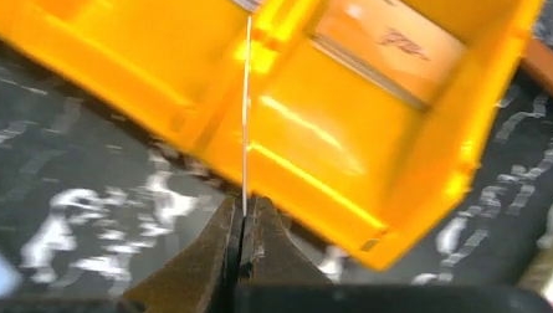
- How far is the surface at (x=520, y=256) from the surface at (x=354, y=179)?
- approximately 0.120 m
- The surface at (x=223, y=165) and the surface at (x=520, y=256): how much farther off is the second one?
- approximately 0.061 m
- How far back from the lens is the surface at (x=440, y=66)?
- approximately 0.350 m
